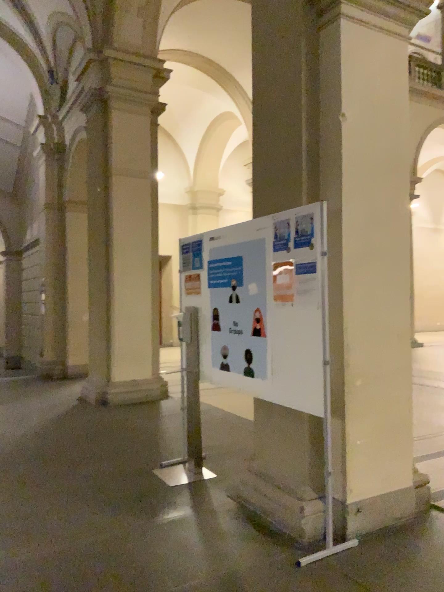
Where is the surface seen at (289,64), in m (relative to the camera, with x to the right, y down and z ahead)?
(0.42, -1.39, 3.06)

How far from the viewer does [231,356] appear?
3.50m

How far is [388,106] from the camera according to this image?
3.09 metres

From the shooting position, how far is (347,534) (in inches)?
112

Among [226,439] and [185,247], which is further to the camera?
[226,439]

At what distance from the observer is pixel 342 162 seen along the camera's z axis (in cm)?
292

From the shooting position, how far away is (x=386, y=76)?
3096mm

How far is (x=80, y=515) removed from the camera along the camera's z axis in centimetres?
317

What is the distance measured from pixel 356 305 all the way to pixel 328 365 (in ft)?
1.39

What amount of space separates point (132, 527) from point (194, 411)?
1.10 m

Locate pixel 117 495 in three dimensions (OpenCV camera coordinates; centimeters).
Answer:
(-73, 146, 350)

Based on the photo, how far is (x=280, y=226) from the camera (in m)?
2.98

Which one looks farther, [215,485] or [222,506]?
[215,485]

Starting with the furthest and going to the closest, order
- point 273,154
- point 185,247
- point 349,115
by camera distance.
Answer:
point 185,247, point 273,154, point 349,115

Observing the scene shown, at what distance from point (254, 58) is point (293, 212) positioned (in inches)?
47.9

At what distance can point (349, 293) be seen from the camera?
290cm

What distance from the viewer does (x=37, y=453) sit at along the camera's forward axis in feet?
14.5

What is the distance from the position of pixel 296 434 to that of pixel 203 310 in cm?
128

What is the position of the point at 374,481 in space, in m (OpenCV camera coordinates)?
(0.93, 1.16, 2.98)

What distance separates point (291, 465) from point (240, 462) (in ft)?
3.86

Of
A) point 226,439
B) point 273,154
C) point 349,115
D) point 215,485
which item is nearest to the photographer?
point 349,115

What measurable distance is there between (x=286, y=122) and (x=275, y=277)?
3.19ft

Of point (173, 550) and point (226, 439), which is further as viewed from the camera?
point (226, 439)
